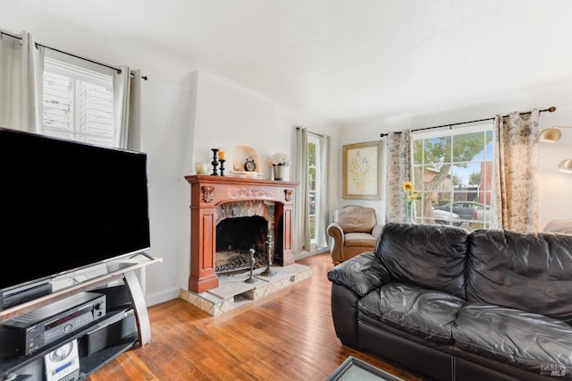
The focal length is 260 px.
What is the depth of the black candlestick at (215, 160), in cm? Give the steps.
Edge pixels: (214, 148), (214, 176)
True size: about 31.8 cm
Size in pixels = 176 - 148 = 28 px
Distance from the camera = focal length * true size / size in pixels = 260 * 31.8 / 28 = 295.3 cm
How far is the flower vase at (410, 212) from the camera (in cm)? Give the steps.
Edge pixels: (410, 200), (410, 223)
True size: about 39.2 cm
Size in pixels = 223 - 200 = 23 px
Distance from the camera = focal length * true size / size in pixels = 260 * 39.2 / 23 = 443.1 cm
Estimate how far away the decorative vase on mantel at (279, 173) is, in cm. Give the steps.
Edge pixels: (278, 163), (278, 181)
True size: about 24.8 cm
Size in pixels = 181 - 163 = 18 px
Distance from the camera = focal length * true size / size in pixels = 260 * 24.8 / 18 = 358.2 cm
